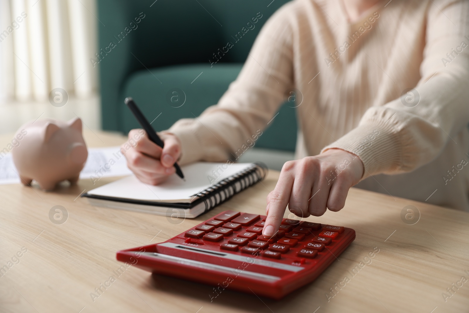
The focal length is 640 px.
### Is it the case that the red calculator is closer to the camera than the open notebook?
Yes.

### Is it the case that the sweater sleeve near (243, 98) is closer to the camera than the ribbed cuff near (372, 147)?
No.

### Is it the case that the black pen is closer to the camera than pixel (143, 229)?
No.

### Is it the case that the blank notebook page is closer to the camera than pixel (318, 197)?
No.

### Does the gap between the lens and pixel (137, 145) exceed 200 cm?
No.

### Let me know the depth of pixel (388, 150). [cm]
72.0 cm.

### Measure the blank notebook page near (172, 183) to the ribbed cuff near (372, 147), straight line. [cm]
24.2 cm.

